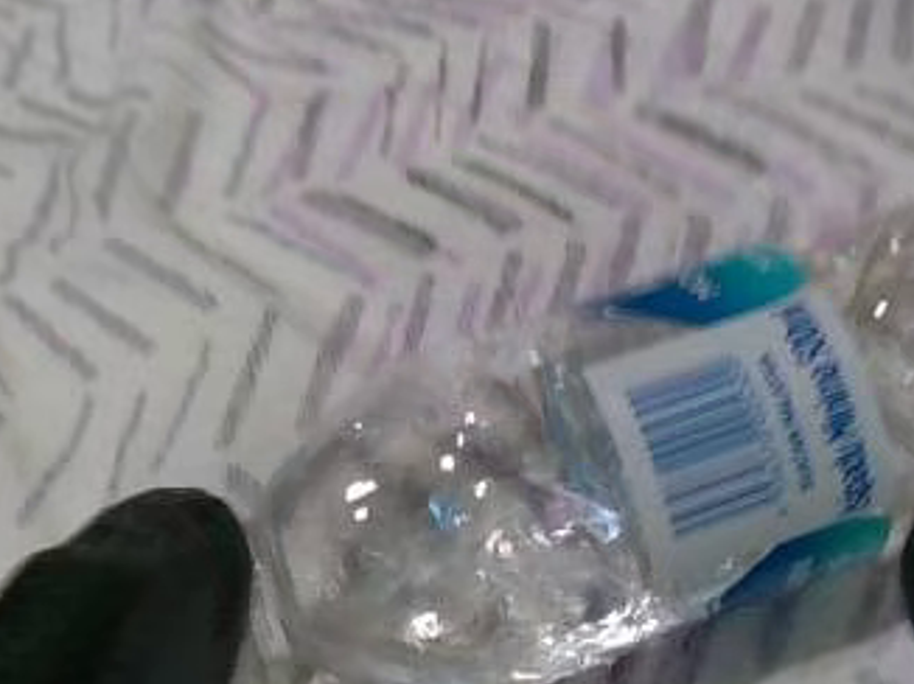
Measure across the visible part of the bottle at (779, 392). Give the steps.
Physical size: about 5.3 cm
Edges: (732, 256), (841, 566)
Apparent size = sqrt((841 - 732)^2 + (566 - 256)^2) = 329 px
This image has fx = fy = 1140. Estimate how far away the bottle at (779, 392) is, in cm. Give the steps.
Distance = focal length * physical size / apparent size = 1140 * 5.3 / 329 = 18.4 cm
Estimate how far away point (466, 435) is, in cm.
19.2
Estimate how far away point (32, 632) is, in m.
0.07
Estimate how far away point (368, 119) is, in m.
0.27
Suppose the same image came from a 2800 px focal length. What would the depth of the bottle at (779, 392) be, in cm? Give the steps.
Distance = focal length * physical size / apparent size = 2800 * 5.3 / 329 = 45.1 cm
